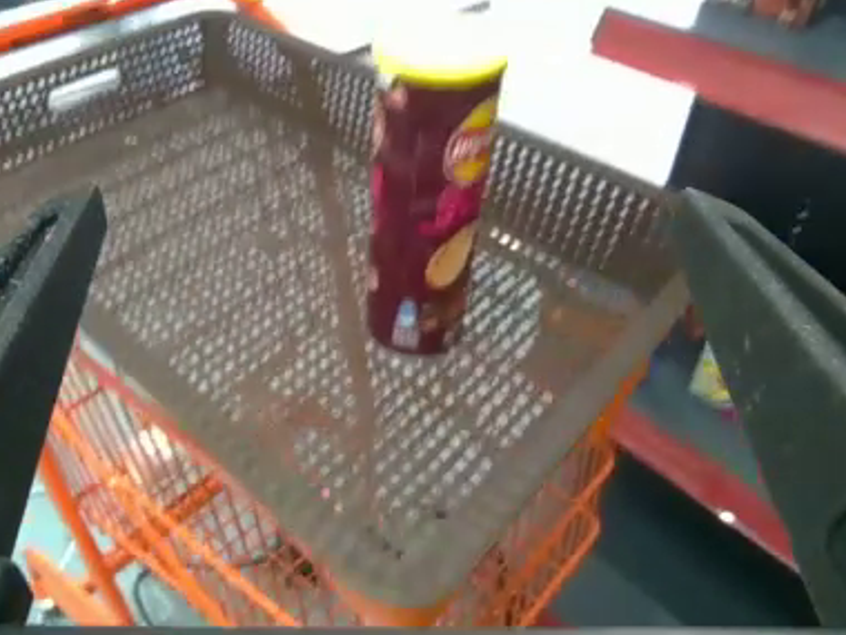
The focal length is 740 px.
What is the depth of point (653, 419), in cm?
79.9
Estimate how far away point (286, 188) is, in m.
0.62
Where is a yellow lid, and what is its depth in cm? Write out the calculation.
Location: (441, 52)
Edges: (372, 56), (501, 48)
Size in the image = √((501 − 372)² + (56 − 48)²) = 129 px
Physical size ≈ 6.5 cm
Depth = focal length × physical size ÷ size in the image = 740 × 6.5 ÷ 129 = 37.3 cm
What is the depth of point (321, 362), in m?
0.49
